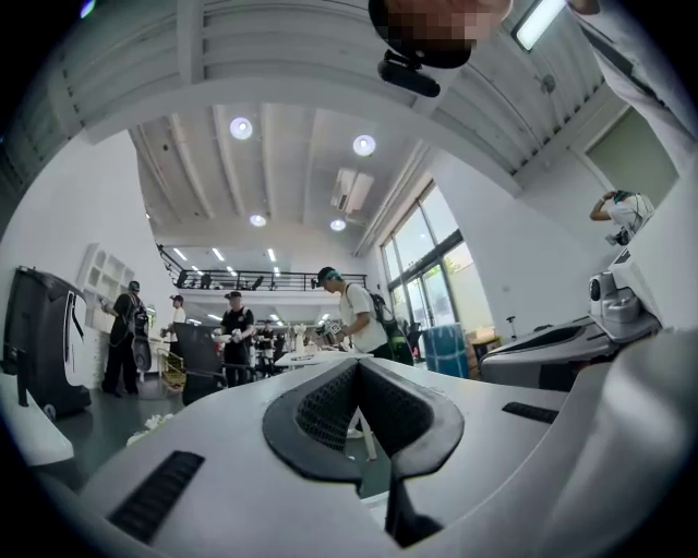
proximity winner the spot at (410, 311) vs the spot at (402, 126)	The spot at (402, 126)
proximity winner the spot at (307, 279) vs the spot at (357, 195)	The spot at (357, 195)
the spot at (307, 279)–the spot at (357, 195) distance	3.36 m
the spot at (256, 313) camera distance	5.80 m
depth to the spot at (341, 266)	6.50 m
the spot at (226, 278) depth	5.38 m
